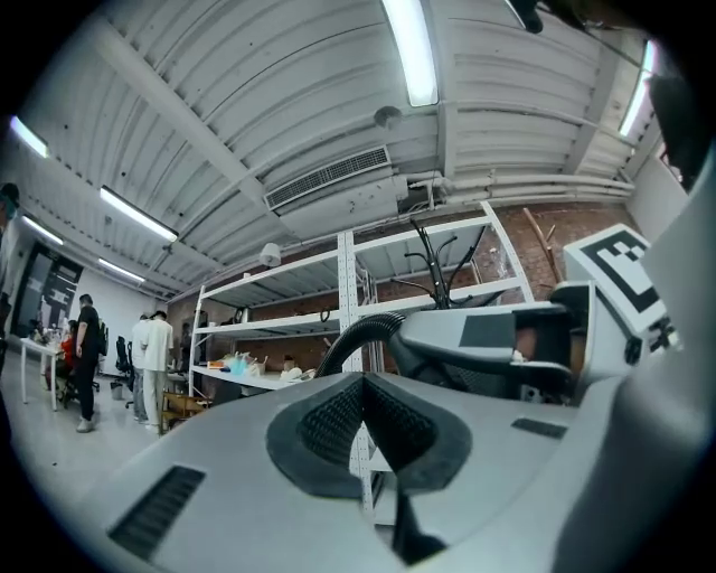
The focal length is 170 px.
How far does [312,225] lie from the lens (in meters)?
1.903

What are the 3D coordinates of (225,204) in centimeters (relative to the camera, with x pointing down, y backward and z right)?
(-107.8, -172.2, -180.1)

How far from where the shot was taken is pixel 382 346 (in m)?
1.466

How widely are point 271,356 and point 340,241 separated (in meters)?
1.637

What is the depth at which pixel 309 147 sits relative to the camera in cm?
132.9

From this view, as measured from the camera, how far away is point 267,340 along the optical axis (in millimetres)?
1910

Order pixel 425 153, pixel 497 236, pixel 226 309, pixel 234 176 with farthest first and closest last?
pixel 226 309, pixel 425 153, pixel 234 176, pixel 497 236

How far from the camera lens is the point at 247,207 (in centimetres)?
186.7

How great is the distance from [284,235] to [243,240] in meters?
0.751

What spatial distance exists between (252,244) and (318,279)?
190.5 centimetres

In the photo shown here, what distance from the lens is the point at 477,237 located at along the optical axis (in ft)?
3.620

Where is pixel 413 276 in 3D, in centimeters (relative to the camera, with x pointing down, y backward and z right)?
(-9.3, -163.3, 49.9)

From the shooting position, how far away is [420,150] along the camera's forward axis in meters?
1.433

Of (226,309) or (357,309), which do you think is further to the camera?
(226,309)

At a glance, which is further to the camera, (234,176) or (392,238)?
(234,176)

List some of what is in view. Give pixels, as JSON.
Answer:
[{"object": "hose", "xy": [356, 337]}]

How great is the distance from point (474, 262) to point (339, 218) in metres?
1.496

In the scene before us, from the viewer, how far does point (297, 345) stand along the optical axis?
1.776m
